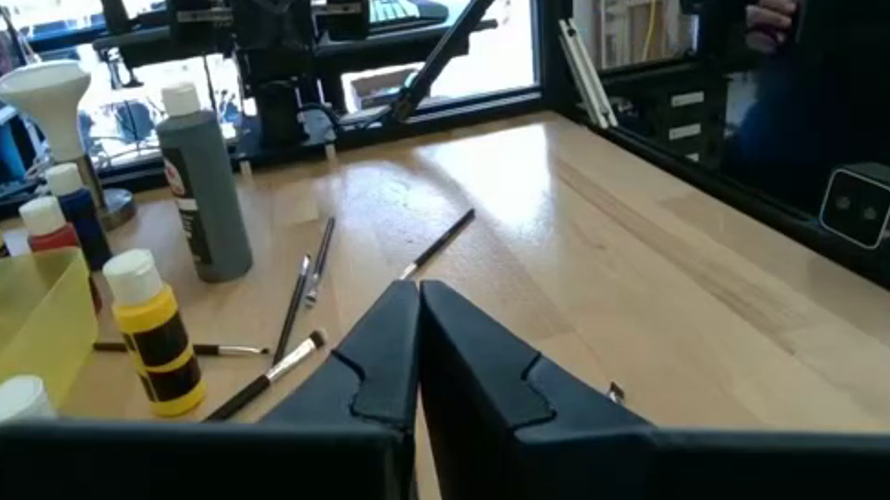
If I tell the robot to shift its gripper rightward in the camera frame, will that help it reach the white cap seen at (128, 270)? No.
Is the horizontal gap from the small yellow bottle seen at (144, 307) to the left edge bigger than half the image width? No.
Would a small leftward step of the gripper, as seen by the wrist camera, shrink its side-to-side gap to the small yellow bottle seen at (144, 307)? Yes.
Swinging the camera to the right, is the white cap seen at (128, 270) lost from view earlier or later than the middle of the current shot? Earlier.
